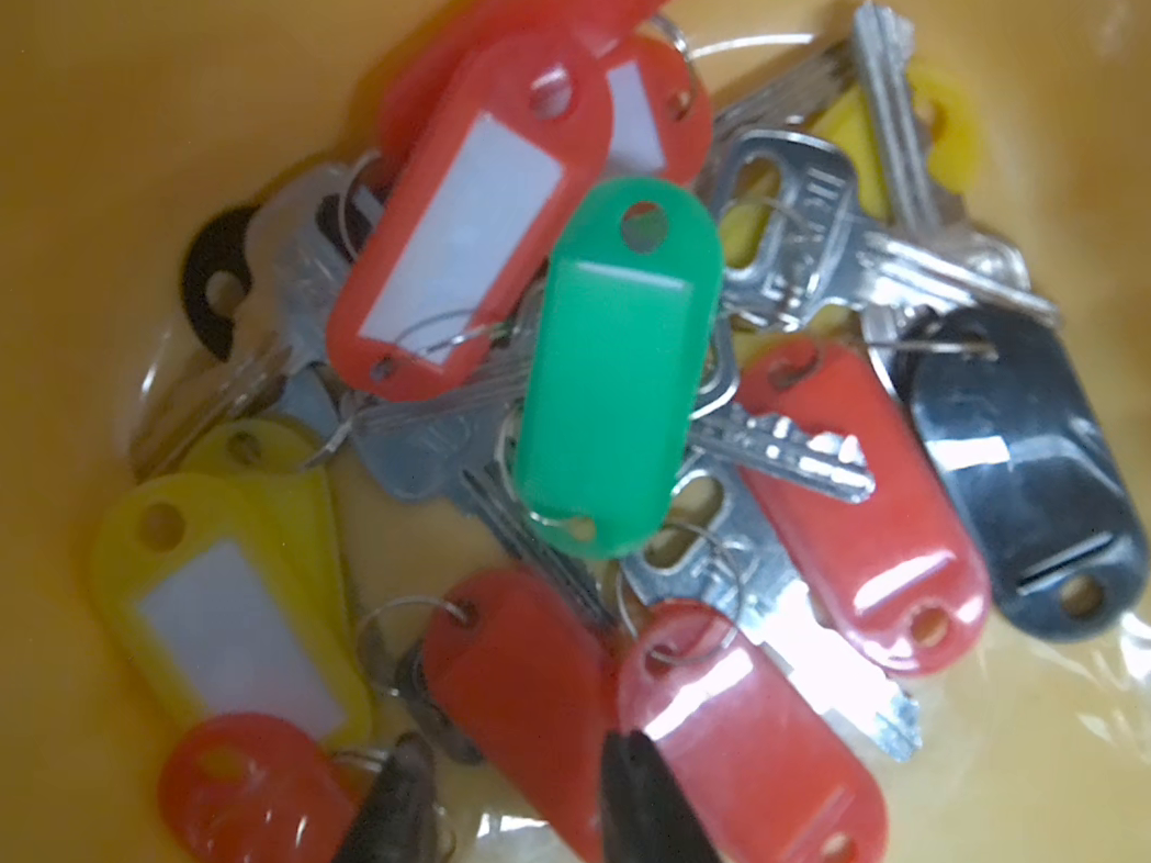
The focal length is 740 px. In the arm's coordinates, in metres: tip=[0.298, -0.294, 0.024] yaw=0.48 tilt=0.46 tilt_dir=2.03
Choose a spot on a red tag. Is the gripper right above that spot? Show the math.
Red tag: pixel (515, 674)
Going straight down, the gripper lands at: (518, 736)
Offset right in the image ≈ -0.001 m
Offset up in the image ≈ 0.009 m
Image right, in the arm's axes = (cos(yaw), sin(yaw)) = (cos(0.48), sin(0.48)) = (0.887, 0.462)
Image up, in the arm's axes = (-sin(yaw), cos(yaw)) = (-0.462, 0.887)
Move = offset right * image right + offset up * image up = -0.001 * (0.887, 0.462) + 0.009 * (-0.462, 0.887) = (-0.005, 0.008) m
New position = tip + move = (0.298, -0.294) + (-0.005, 0.008) = (0.293, -0.286) m
Distance to move = sqrt((-0.005)^2 + 0.008^2) = 0.009 m
Lined up (within 0.02 m)? 0.009 < 0.02, so yes
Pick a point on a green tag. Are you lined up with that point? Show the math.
Green tag: pixel (611, 363)
Going straight down, the gripper lands at: (518, 736)
Offset right in the image ≈ 0.012 m
Offset up in the image ≈ 0.048 m
Image right, in the arm's axes = (cos(yaw), sin(yaw)) = (cos(0.48), sin(0.48)) = (0.887, 0.462)
Image up, in the arm's axes = (-sin(yaw), cos(yaw)) = (-0.462, 0.887)
Move = offset right * image right + offset up * image up = 0.012 * (0.887, 0.462) + 0.048 * (-0.462, 0.887) = (-0.012, 0.048) m
New position = tip + move = (0.298, -0.294) + (-0.012, 0.048) = (0.286, -0.246) m
Distance to move = sqrt((-0.012)^2 + 0.048^2) = 0.049 m
Lined up (within 0.02 m)? 0.049 >= 0.02, so no
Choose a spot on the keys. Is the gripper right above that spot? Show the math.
Keys: pixel (793, 228)
Going straight down, the gripper lands at: (518, 736)
Offset right in the image ≈ 0.037 m
Offset up in the image ≈ 0.065 m
Image right, in the arm's axes = (cos(yaw), sin(yaw)) = (cos(0.48), sin(0.48)) = (0.887, 0.462)
Image up, in the arm's axes = (-sin(yaw), cos(yaw)) = (-0.462, 0.887)
Move = offset right * image right + offset up * image up = 0.037 * (0.887, 0.462) + 0.065 * (-0.462, 0.887) = (0.003, 0.075) m
New position = tip + move = (0.298, -0.294) + (0.003, 0.075) = (0.301, -0.219) m
Distance to move = sqrt(0.003^2 + 0.075^2) = 0.075 m
Lined up (within 0.02 m)? 0.075 >= 0.02, so no
